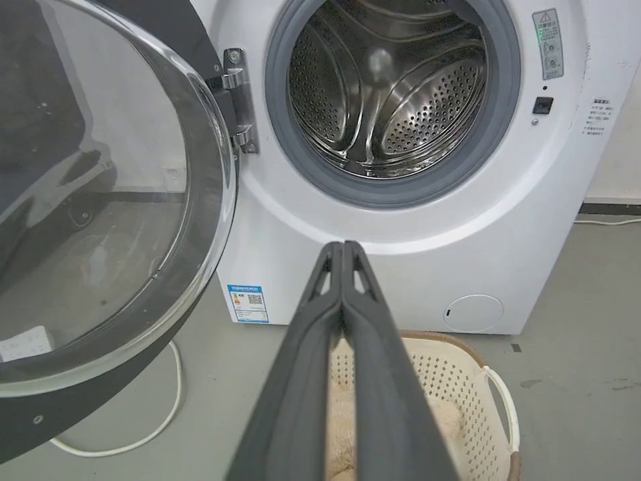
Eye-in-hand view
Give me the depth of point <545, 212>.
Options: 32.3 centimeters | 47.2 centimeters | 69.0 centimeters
47.2 centimeters
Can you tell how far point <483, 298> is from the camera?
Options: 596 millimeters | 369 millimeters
596 millimeters
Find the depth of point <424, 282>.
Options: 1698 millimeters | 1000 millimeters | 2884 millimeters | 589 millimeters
589 millimeters
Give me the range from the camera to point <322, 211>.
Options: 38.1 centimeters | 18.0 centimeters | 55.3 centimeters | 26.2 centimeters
55.3 centimeters
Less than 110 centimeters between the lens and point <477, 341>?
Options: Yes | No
Yes
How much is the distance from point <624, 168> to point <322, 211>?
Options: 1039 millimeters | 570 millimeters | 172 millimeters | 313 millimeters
1039 millimeters
